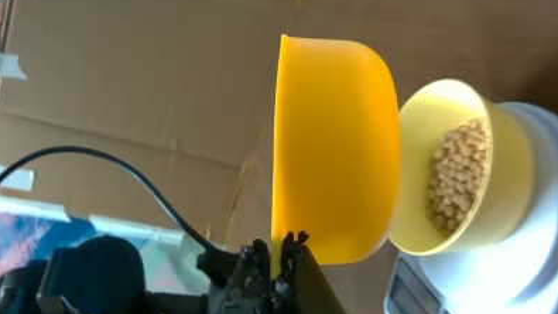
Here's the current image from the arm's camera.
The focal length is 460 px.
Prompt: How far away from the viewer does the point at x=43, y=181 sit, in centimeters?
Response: 105.3

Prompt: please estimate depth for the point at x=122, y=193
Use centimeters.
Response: 110.6

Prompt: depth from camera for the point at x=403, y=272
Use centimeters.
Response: 42.1

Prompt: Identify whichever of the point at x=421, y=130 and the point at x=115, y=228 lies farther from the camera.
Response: point at x=115, y=228

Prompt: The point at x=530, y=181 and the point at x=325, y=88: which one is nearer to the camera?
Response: point at x=325, y=88

